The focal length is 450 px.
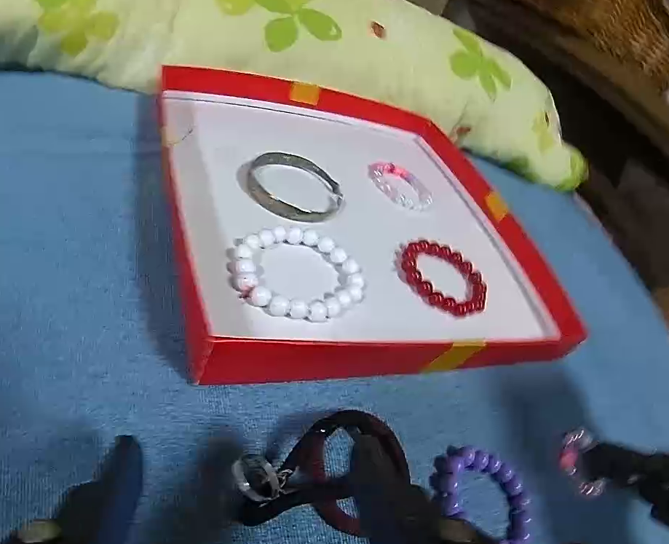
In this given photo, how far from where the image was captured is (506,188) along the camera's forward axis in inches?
19.43

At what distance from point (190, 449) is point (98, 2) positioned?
0.344m

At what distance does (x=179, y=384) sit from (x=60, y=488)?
0.063 meters

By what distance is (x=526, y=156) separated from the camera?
52.0cm

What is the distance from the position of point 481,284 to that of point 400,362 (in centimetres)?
11.7

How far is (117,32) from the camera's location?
0.296 m

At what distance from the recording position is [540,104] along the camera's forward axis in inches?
20.96

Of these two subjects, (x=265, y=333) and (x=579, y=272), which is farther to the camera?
(x=579, y=272)

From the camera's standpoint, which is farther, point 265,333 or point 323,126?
point 323,126

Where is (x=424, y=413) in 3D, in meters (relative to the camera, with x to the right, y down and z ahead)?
(0.045, 0.067, 0.207)

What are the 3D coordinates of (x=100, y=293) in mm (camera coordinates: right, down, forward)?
(-103, 8, 179)

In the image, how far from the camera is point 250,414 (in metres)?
0.169

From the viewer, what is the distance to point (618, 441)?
0.875ft

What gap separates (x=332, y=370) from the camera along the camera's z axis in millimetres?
189

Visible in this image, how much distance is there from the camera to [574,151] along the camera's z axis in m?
0.629

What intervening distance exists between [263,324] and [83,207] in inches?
4.64

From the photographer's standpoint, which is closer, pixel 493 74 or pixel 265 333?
pixel 265 333

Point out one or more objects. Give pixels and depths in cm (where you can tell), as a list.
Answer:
- dark bangle (349, 468)
- red box (382, 351): 19.0 cm
